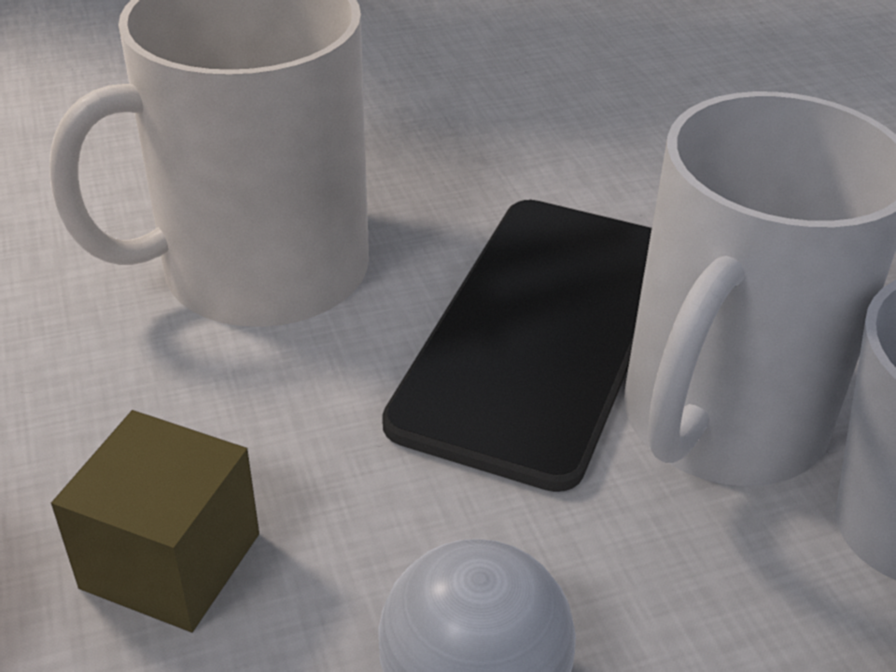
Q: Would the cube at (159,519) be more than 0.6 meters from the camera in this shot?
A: No.
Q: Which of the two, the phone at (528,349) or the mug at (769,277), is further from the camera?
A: phone
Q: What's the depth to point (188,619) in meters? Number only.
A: 0.350
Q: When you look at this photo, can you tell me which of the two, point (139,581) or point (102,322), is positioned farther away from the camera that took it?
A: point (102,322)
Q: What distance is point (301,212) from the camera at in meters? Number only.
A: 0.431
